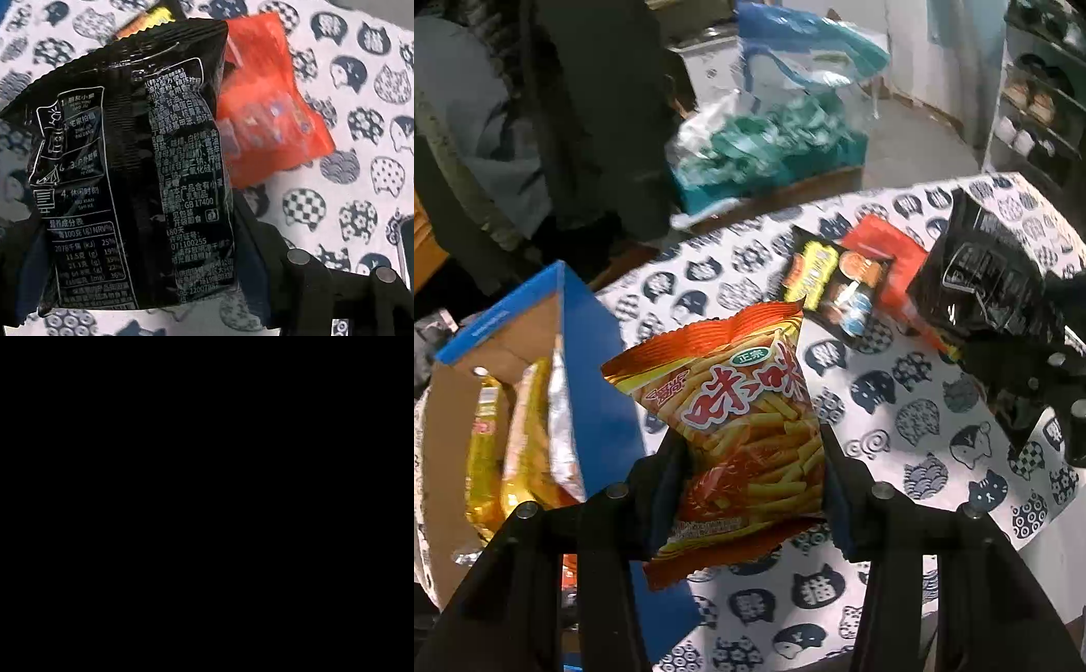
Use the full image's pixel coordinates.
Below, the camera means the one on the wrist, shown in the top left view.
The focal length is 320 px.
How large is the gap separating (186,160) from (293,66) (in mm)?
228

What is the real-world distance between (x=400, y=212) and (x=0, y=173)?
35.7cm

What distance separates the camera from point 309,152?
0.799ft

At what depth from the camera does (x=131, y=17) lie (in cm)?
28.3

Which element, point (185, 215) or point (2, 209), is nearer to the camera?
point (185, 215)

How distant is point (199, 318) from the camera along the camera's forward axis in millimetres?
223

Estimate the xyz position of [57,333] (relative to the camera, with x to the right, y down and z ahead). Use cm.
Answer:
(-10.4, 13.3, 20.1)

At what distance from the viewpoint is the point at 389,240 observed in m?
0.249

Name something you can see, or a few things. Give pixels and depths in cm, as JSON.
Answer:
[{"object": "cat-print tablecloth", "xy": [413, 101], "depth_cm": 26.9}, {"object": "red packet", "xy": [264, 107], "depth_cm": 24.4}, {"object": "black snack bag", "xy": [140, 163], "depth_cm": 9.0}]

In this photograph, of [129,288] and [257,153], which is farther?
[257,153]

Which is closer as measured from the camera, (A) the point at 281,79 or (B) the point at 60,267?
(B) the point at 60,267

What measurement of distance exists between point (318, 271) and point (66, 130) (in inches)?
3.28

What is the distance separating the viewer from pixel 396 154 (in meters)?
0.268

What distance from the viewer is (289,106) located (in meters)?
0.243

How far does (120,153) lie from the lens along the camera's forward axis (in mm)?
89

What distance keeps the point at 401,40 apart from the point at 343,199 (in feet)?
0.583

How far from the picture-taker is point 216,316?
22.5 centimetres

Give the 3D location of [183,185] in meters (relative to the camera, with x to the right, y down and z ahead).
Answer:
(-0.007, 0.005, 0.092)
